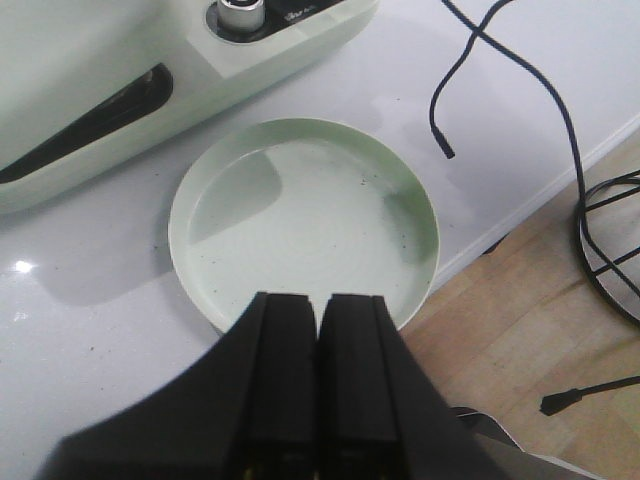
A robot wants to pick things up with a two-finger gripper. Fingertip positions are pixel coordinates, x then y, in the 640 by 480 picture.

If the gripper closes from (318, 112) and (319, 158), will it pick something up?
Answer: Yes

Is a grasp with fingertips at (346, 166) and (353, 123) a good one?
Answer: Yes

